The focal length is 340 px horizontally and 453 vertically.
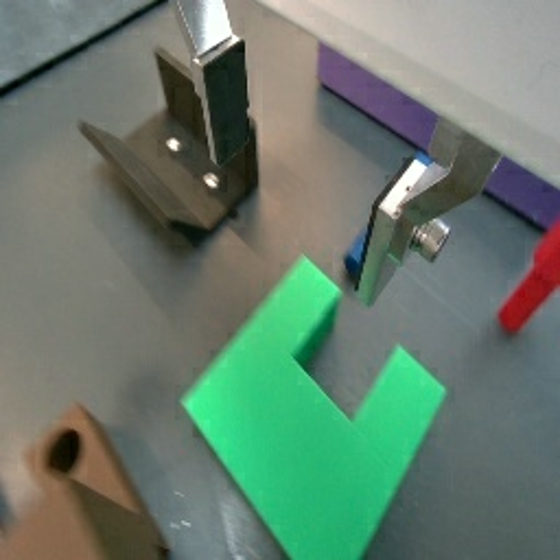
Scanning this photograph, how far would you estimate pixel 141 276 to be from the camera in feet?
0.83

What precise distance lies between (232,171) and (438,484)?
0.22m

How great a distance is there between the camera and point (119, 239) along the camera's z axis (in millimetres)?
269

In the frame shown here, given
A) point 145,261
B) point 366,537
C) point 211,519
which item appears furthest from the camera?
point 145,261

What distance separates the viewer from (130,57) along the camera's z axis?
0.38m

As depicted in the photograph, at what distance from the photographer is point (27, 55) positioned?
0.36 m

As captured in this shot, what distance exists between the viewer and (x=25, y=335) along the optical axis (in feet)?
0.77

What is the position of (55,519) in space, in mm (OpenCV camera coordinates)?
(-61, 50, 94)

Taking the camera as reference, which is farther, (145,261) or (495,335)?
(145,261)

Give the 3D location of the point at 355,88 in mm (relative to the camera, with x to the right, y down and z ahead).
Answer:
(77, -135, 319)

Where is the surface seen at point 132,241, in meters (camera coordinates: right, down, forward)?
(-0.111, -0.022, 0.267)

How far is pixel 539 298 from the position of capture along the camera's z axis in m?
0.20

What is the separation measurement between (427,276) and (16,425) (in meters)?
0.28

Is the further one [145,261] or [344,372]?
[145,261]

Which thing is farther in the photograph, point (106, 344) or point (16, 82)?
point (16, 82)

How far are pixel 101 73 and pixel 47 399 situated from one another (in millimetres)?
279

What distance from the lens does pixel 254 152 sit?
265 mm

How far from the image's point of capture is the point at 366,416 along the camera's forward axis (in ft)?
0.58

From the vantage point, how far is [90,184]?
296 mm

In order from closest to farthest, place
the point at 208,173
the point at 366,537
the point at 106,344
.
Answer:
the point at 366,537
the point at 106,344
the point at 208,173

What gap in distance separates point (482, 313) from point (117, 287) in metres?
0.26

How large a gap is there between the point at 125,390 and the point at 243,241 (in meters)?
0.11

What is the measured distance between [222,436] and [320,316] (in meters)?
0.07
